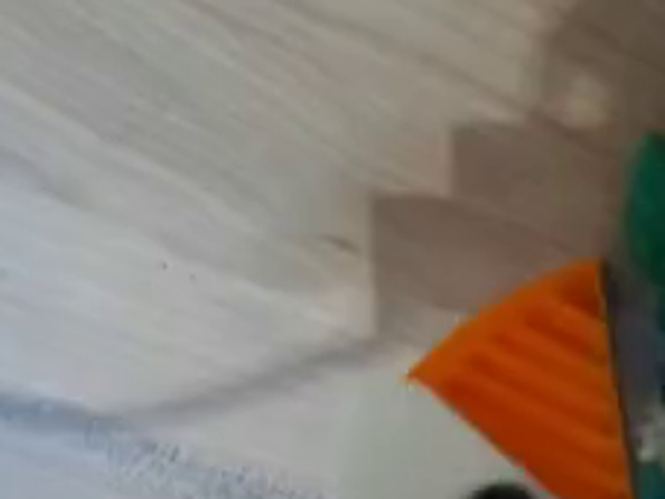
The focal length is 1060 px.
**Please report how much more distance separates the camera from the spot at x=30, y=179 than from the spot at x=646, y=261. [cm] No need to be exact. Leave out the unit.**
3

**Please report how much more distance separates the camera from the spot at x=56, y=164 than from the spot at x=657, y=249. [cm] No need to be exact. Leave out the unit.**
3

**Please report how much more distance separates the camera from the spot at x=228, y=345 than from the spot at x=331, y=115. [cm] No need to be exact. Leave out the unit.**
3

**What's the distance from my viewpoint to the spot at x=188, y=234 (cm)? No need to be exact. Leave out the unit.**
20

